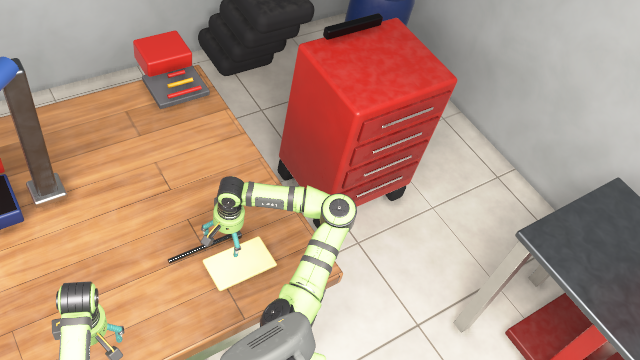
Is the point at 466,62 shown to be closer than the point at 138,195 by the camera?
No

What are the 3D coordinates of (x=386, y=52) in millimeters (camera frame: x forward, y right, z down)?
(2594, 288, -551)

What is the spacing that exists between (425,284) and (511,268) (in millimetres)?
647

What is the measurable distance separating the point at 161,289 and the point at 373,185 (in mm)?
1347

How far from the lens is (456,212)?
3243mm

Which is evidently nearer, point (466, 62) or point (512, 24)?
point (512, 24)

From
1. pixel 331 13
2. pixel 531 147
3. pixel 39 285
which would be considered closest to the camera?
pixel 39 285

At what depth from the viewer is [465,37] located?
3.508 m

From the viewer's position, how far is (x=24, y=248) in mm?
1769

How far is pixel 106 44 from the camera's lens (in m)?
3.283

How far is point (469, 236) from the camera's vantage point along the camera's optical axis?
10.360 feet

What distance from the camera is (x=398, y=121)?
8.165 ft

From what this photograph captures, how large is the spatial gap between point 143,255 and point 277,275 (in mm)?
411

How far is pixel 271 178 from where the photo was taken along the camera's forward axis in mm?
2088

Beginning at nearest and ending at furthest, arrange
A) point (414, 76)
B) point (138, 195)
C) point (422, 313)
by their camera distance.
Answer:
point (138, 195) < point (414, 76) < point (422, 313)

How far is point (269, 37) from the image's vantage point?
327.3 centimetres

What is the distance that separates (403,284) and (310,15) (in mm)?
1508

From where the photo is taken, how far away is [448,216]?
126.65 inches

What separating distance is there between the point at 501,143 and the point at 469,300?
107.9 cm

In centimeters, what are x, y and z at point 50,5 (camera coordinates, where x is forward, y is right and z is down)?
(293.2, -131.7, -85.3)

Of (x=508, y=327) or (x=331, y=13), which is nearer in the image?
(x=508, y=327)

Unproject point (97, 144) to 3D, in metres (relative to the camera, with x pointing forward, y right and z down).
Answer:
(2.050, -0.760, -0.121)

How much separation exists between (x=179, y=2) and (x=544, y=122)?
2107mm
